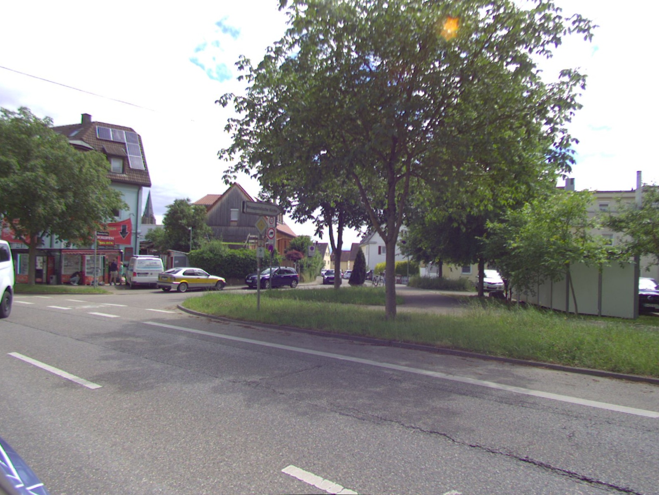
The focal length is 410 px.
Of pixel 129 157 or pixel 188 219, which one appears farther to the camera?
pixel 129 157

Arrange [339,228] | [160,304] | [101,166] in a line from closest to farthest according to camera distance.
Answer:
[160,304] < [339,228] < [101,166]

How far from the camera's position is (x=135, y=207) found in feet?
103

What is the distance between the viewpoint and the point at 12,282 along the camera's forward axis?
1108cm

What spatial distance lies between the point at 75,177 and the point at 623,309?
25.8 metres

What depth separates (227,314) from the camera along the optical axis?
38.9 ft

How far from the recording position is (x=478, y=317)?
1072 centimetres

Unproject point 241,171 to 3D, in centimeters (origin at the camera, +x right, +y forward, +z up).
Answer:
(-274, 1271, 227)

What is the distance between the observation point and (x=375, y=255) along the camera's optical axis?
66.0 metres

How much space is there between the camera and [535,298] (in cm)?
1777

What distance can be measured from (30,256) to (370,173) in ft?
85.2

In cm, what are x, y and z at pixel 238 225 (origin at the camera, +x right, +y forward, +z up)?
(-850, 3836, 200)

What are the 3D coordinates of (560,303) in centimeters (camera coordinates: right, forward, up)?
(863, 1545, -204)

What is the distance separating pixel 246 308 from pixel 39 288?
57.0 ft

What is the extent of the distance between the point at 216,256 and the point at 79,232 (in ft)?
27.4

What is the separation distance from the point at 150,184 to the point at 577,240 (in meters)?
28.7

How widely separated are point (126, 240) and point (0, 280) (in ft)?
71.3

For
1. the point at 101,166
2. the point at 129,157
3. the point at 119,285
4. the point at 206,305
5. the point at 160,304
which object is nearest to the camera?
the point at 206,305

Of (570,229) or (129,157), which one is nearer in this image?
(570,229)

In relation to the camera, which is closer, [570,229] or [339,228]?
[570,229]

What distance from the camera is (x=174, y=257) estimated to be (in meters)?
27.9

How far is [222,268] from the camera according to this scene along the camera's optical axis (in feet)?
92.9

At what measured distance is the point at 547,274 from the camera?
15813mm
